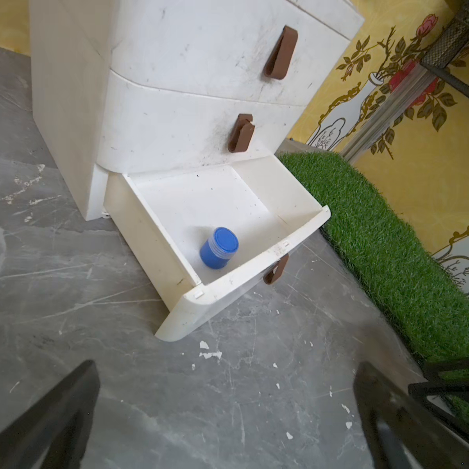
Right now, the bottom drawer at 203,301 is nine centimetres from the gripper tips.
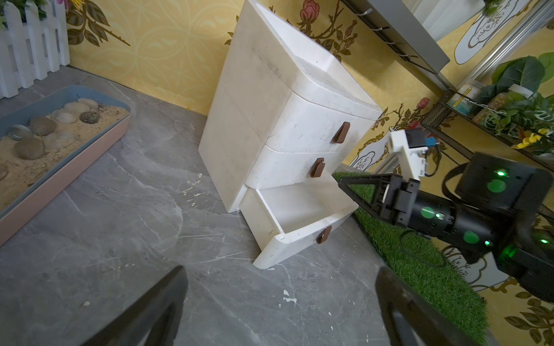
Right now, the bottom drawer at 302,232 is twenty-one centimetres from the gripper tips.
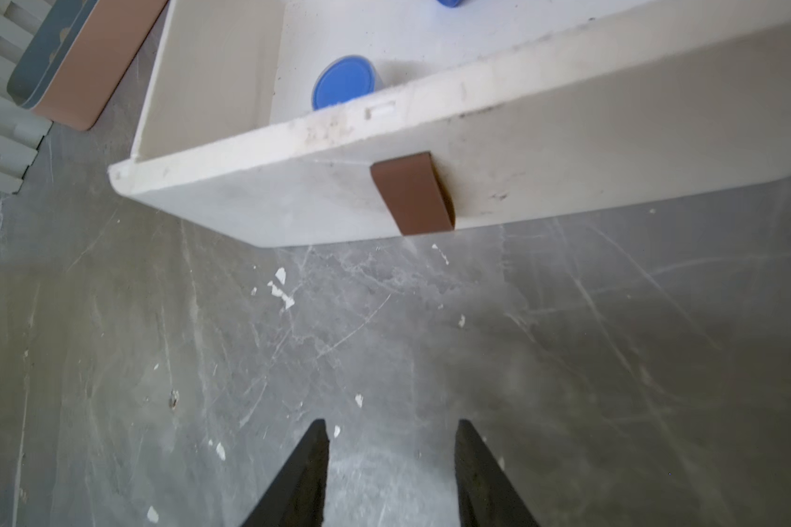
Right now, the brown handle at 411,194 is seven centimetres from the gripper tips.
